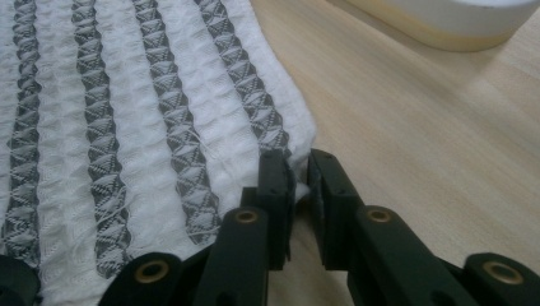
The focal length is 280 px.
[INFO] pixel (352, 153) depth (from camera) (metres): 0.119
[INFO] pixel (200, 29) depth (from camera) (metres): 0.149
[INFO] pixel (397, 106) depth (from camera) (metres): 0.126
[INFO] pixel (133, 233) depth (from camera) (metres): 0.092
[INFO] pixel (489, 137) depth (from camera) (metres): 0.116
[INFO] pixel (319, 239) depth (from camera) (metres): 0.080
